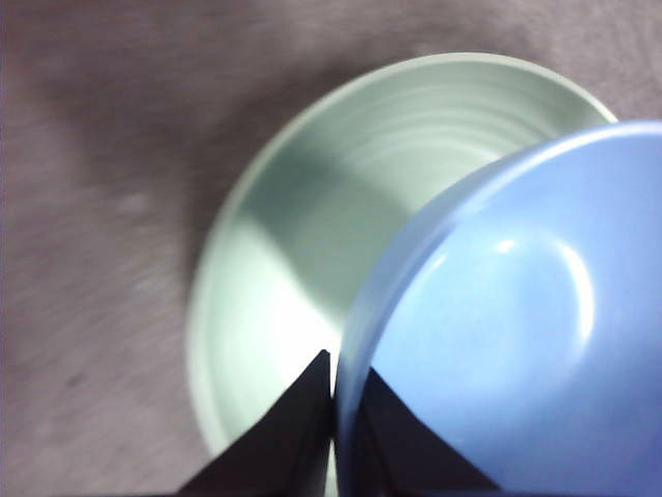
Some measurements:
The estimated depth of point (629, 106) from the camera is 22 cm.
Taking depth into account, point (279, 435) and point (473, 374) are 10 cm apart.
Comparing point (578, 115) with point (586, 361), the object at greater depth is point (578, 115).
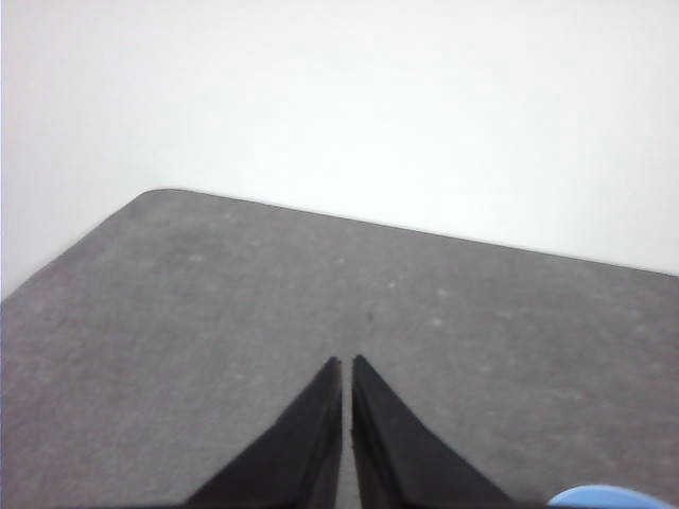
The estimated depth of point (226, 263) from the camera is 58 cm.
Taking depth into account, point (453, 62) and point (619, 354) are 43 cm apart.
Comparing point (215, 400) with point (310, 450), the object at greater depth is point (215, 400).
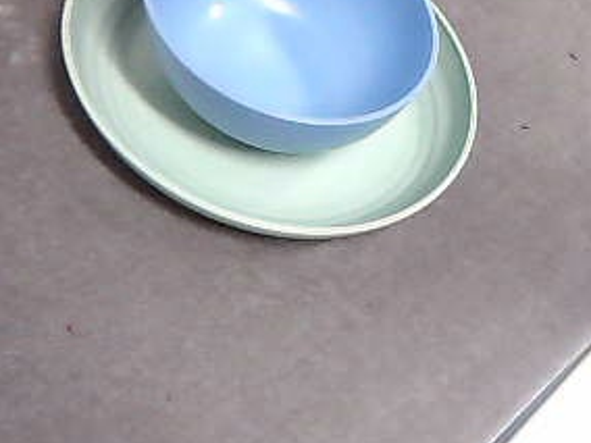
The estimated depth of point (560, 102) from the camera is 54 cm.
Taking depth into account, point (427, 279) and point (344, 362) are 6 cm apart.
